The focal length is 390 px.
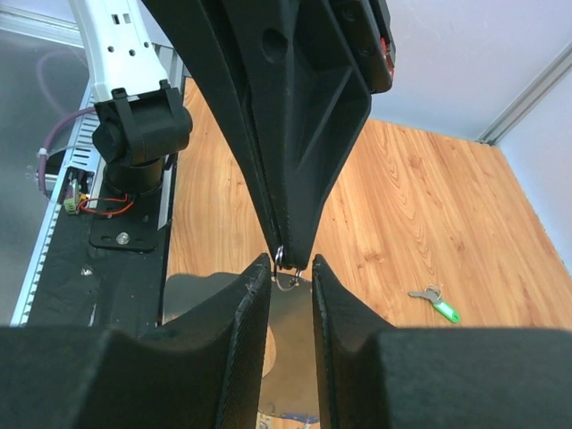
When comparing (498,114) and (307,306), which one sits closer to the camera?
(307,306)

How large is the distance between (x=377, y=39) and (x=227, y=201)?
412 mm

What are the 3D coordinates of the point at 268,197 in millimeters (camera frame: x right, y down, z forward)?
(-6, -6, 139)

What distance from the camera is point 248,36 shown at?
0.11 metres

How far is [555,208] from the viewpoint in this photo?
0.75 metres

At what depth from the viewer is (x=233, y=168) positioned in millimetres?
570

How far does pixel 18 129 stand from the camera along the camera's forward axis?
0.49 meters

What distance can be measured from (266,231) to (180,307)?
31.8 centimetres

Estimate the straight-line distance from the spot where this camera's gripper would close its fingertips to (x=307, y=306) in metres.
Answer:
0.02

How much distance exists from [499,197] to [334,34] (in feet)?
2.46

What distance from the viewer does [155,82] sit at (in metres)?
0.39

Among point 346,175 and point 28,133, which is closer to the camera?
point 28,133

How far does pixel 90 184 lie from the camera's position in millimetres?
479

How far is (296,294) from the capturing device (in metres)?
0.16

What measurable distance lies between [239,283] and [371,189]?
1.830 ft

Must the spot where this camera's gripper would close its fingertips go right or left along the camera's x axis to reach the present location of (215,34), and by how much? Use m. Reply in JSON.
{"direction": "left", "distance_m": 0.023}

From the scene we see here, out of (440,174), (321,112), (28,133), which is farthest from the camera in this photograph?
(440,174)

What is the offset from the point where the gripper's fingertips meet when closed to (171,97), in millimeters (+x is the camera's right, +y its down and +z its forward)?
(-117, -136, 243)

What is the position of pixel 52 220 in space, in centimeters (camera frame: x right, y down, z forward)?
(-25.8, 0.6, 43.8)

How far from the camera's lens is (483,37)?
0.70m

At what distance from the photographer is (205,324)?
3.23 inches

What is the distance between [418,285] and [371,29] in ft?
1.59

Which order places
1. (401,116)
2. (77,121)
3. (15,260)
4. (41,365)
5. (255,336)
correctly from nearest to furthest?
(41,365)
(255,336)
(15,260)
(77,121)
(401,116)

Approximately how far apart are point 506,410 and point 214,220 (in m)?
0.49

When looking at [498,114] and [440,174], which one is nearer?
[440,174]

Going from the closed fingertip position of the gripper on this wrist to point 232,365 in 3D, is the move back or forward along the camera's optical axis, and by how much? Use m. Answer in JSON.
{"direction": "back", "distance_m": 0.077}

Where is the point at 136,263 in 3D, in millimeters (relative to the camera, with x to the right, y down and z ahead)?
(-167, 55, 440)
